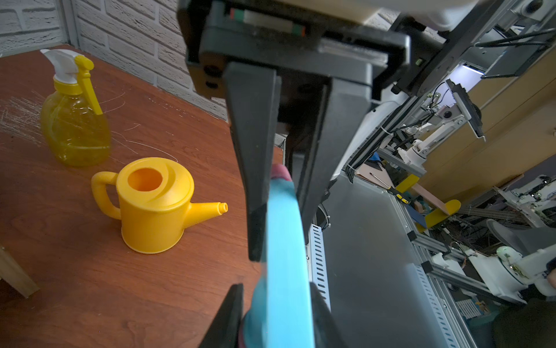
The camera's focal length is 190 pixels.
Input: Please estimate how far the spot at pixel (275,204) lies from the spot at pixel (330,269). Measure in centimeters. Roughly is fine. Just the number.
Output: 44
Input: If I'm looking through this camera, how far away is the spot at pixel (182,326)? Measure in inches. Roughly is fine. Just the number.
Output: 11
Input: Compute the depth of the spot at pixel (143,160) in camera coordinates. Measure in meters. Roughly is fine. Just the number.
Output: 0.28
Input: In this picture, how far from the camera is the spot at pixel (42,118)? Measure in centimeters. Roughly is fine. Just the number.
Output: 30
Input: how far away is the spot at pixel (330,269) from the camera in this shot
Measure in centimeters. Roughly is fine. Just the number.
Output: 46
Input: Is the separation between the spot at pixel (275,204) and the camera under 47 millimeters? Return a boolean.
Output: False
